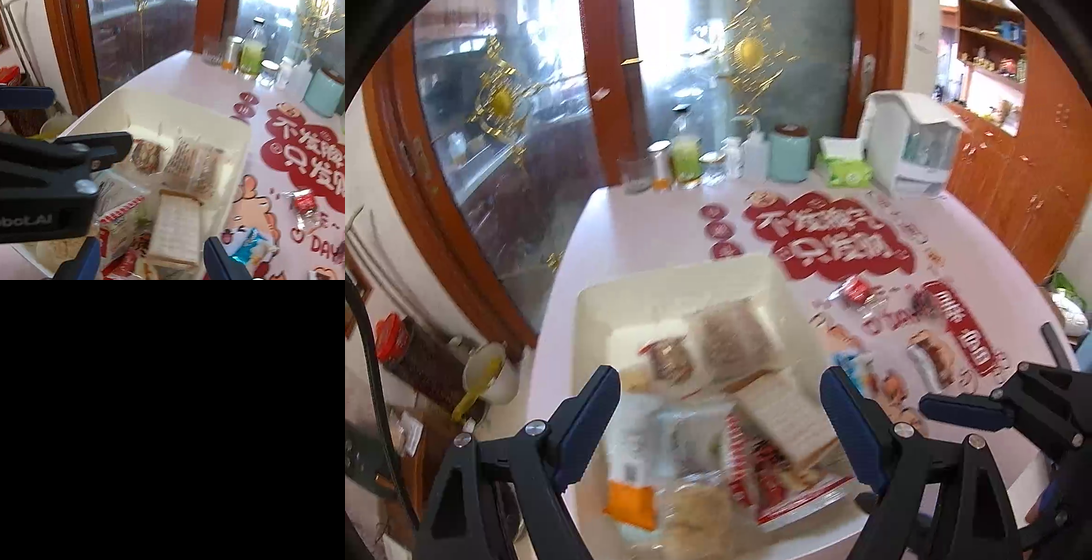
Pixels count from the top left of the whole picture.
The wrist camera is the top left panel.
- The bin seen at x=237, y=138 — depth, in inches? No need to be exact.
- ~14 in.
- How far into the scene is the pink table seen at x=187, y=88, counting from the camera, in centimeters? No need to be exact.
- ~57 cm.
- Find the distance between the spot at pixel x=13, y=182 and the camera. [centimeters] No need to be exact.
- ~5 cm.
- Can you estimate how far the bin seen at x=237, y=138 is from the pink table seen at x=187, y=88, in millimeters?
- ~266 mm.
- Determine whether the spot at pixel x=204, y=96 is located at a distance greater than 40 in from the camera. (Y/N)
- N.
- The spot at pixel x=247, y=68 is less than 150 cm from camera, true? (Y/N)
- Y.
